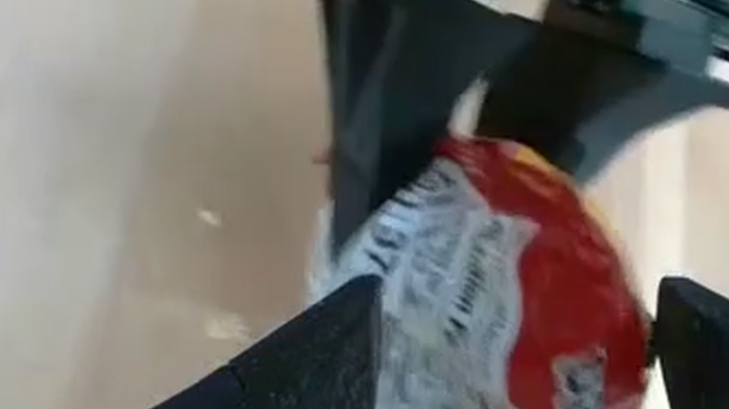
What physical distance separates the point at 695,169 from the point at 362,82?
189 mm

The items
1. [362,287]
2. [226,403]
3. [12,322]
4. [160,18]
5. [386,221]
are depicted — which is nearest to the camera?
[226,403]

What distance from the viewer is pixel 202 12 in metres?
0.201

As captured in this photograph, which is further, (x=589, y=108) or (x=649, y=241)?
(x=649, y=241)

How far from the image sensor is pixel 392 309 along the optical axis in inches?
4.82

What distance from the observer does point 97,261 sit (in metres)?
0.182

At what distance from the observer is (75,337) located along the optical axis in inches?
7.01

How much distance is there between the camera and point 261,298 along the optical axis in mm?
197

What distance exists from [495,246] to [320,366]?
52mm

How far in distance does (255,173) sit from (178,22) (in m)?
0.046

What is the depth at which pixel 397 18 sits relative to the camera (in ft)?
0.404

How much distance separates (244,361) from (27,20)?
0.458 feet

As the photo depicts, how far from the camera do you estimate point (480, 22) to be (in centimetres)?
12.4

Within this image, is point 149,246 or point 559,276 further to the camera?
point 149,246

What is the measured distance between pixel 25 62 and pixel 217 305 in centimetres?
7.6

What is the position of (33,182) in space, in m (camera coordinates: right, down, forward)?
(-0.078, -0.005, 0.178)

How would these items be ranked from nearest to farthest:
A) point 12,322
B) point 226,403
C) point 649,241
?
point 226,403
point 12,322
point 649,241

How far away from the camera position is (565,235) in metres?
0.116

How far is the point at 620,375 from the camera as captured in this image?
0.106 m

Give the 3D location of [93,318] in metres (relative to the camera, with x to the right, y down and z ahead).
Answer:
(-0.065, 0.027, 0.180)

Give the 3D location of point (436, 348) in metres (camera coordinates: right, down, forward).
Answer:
(0.012, 0.023, 0.116)

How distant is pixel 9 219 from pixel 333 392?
0.410 feet

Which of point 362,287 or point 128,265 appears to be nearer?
point 362,287
